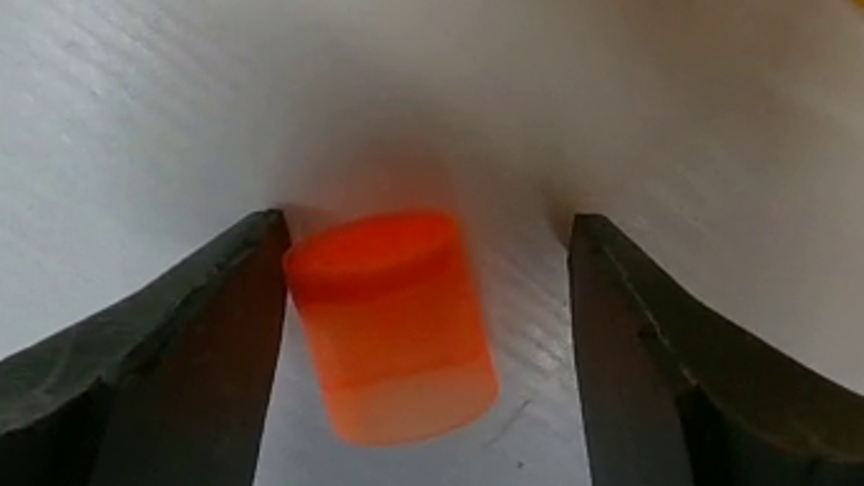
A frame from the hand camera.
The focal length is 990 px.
1. how far left-right is the orange cap seen at column 381, row 285 relative to the hand
(Unit: centimetres)
0.6 to the left
